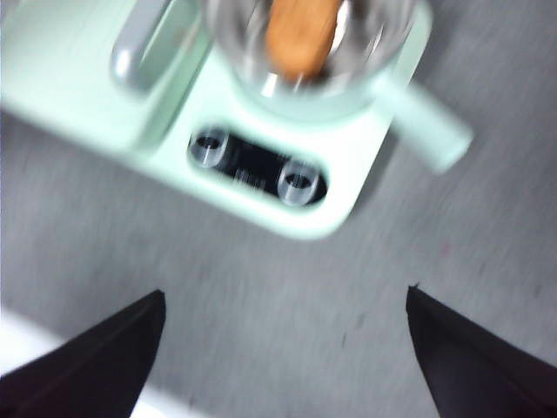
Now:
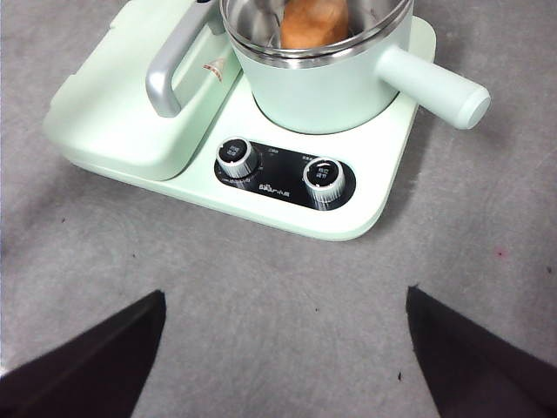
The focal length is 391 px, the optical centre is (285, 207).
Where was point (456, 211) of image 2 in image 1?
[414, 209]
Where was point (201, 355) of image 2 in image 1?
[175, 317]
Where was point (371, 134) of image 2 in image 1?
[348, 136]
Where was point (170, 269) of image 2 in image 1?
[142, 234]
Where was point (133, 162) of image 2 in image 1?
[101, 140]
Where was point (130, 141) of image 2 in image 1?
[97, 116]
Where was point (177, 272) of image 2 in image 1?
[150, 238]
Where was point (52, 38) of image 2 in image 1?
out of view
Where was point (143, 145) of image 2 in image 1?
[111, 124]
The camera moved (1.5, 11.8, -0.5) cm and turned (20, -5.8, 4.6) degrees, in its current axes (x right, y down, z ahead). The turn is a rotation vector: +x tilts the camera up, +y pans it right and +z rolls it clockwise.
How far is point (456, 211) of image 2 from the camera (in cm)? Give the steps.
Same point in image 1: (414, 209)
Lens distortion: small
Corrected for the turn = (414, 209) rotated by (-20, 5.8, -4.6) degrees = (475, 341)
Parallax in y = 341 - 211 = 130 px
Pixels from centre = 341 - 207 = 134 px
Depth = (focal length · move down - pixels from centre · move ahead) / parallax = (391 · 11.8 - 134 · (-0.5)) / 130 = (4613.8 - (-67)) / 130 = 4680.8 / 130 = 36.0 cm
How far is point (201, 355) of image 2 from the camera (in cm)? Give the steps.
Same point in image 1: (175, 317)
Lens distortion: small
Corrected for the turn = (175, 317) rotated by (-20, 5.8, -4.6) degrees = (217, 492)
Parallax in y = 492 - 355 = 137 px
Pixels from centre = 492 - 207 = 285 px
Depth = (focal length · move down - pixels from centre · move ahead) / parallax = (391 · 11.8 - 285 · (-0.5)) / 137 = (4613.8 - (-142.5)) / 137 = 4756.3 / 137 = 34.7 cm
